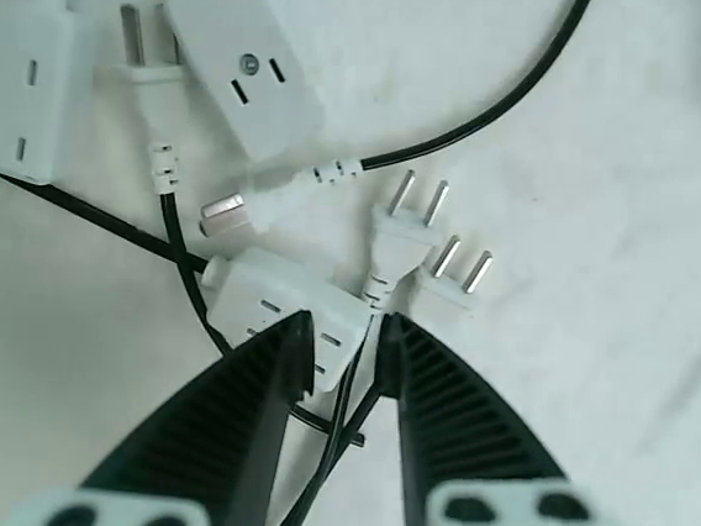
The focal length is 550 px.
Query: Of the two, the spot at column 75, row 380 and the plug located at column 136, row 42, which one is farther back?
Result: The spot at column 75, row 380.
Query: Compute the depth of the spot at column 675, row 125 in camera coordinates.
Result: About 17.5 centimetres.
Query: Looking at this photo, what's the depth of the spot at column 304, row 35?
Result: About 16.8 centimetres.
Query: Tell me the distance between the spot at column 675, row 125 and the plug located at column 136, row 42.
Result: About 16.6 centimetres.
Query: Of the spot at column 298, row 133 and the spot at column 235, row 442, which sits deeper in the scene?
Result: The spot at column 298, row 133.
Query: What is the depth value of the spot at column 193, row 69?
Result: About 15.8 centimetres.
